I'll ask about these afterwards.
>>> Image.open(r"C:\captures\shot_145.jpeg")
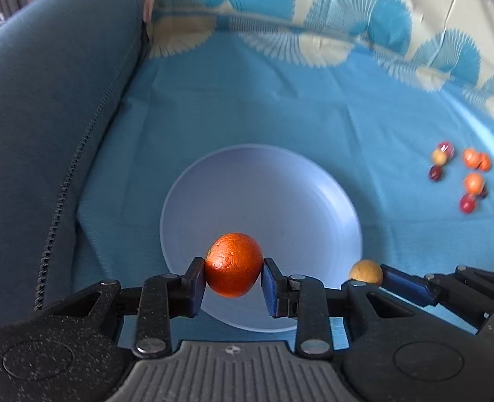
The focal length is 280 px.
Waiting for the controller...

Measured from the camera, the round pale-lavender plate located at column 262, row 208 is 11 inches away.
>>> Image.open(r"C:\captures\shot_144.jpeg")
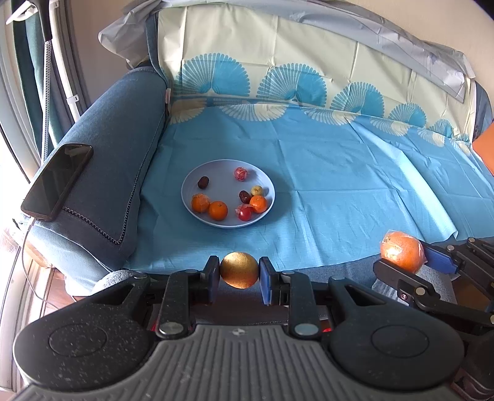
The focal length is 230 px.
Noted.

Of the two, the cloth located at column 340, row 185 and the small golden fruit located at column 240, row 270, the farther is the cloth.
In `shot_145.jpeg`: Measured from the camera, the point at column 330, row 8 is 18 inches away.
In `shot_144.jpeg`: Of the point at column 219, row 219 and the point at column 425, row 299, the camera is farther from the point at column 219, row 219.
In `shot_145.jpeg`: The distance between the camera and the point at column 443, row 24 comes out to 18 inches.
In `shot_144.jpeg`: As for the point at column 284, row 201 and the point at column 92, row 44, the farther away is the point at column 92, row 44.
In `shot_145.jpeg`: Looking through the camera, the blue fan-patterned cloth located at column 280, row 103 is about 16 inches away.
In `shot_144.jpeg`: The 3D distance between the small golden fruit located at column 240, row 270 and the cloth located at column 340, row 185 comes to 20 inches.
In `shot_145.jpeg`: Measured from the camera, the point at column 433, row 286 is 6 inches away.
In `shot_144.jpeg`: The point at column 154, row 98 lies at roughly 24 inches from the camera.
